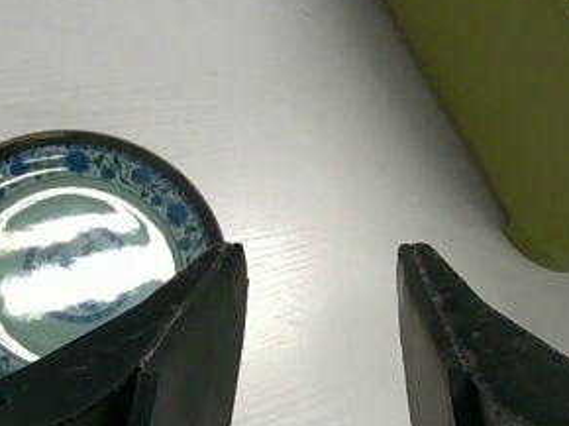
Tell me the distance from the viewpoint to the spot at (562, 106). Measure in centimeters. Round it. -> 47 centimeters
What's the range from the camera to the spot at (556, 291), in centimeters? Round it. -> 54 centimeters
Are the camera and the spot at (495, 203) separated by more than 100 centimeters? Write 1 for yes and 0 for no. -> 0
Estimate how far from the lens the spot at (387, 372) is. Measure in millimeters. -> 455 millimeters
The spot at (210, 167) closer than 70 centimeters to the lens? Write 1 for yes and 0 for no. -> 1
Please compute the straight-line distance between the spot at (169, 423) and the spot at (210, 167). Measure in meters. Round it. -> 0.39 meters
